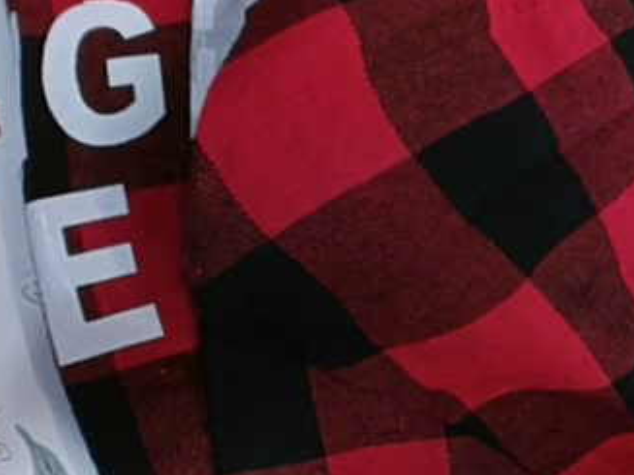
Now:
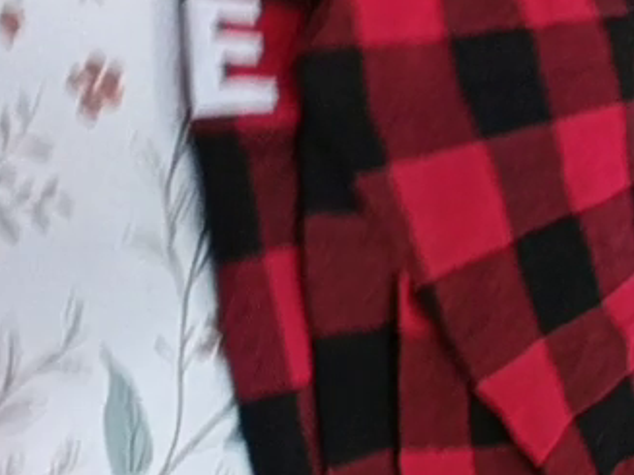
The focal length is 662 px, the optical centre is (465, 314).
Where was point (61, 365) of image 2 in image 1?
out of view
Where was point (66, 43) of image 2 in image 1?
out of view
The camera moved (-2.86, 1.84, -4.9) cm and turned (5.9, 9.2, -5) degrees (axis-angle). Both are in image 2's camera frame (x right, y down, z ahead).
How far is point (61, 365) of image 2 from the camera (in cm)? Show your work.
Same point in image 1: out of view, so can't triangulate
Depth by eye ≈ 14.7 cm
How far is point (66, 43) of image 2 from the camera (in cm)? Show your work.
Same point in image 1: out of view, so can't triangulate
Depth by eye ≈ 14.6 cm
